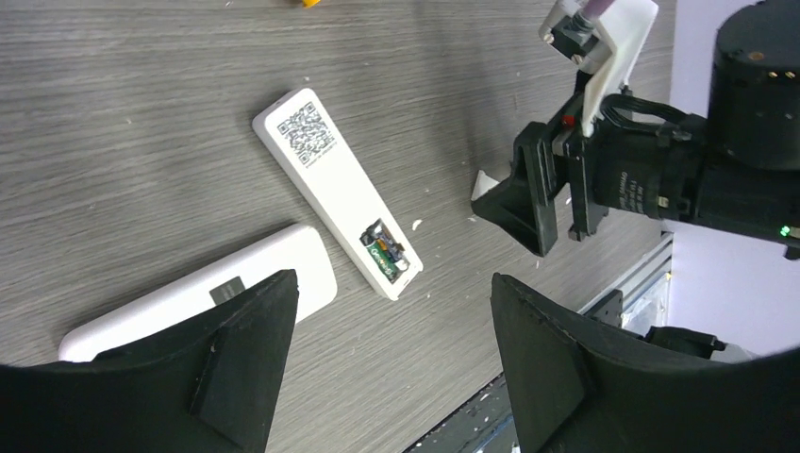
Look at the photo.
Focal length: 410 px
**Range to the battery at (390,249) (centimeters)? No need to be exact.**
~28cm

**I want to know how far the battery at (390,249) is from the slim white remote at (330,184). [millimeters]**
~65mm

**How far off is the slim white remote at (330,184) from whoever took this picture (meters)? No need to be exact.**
~0.24m

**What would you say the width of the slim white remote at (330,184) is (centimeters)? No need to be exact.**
~4cm

